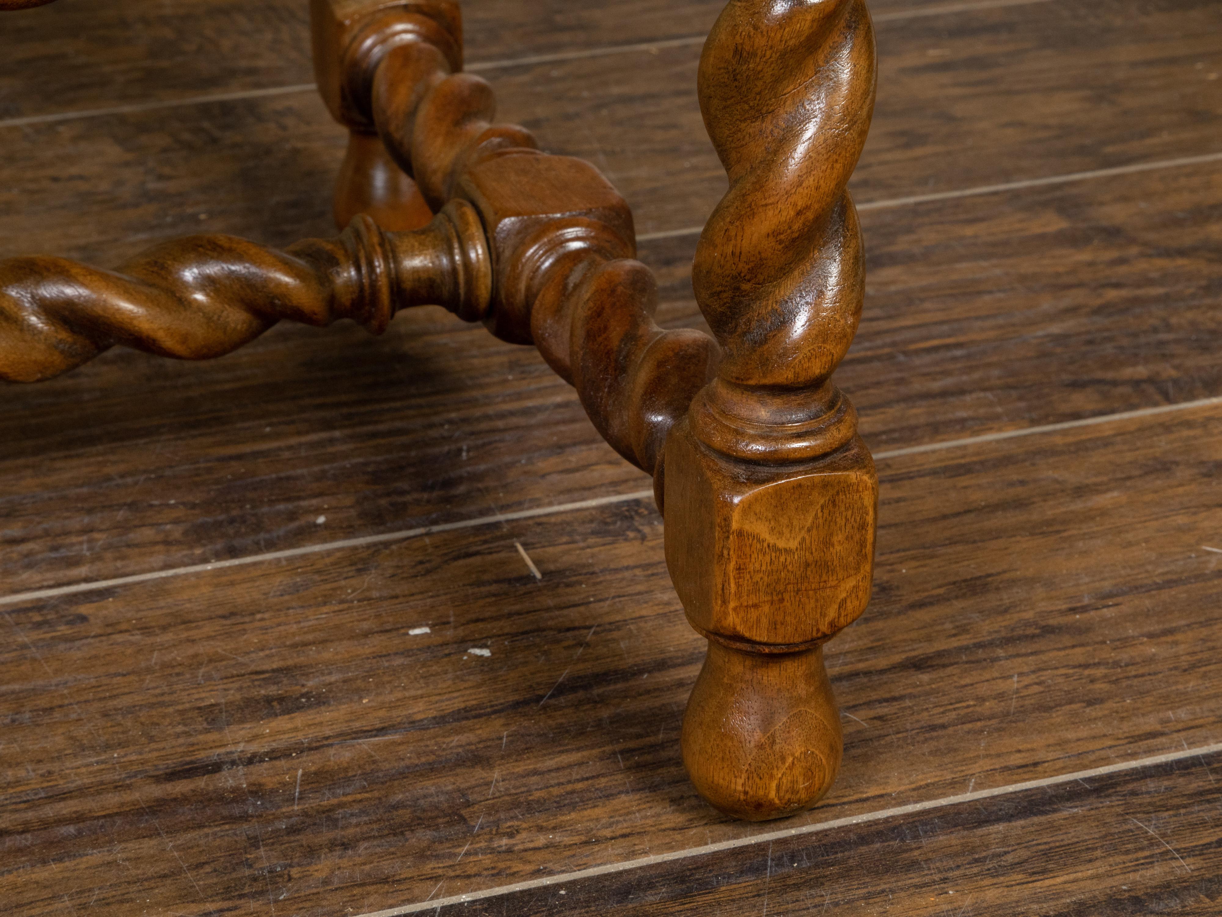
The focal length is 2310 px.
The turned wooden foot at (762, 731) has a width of 2.0 inches.
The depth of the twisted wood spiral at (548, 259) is 33.0 inches.
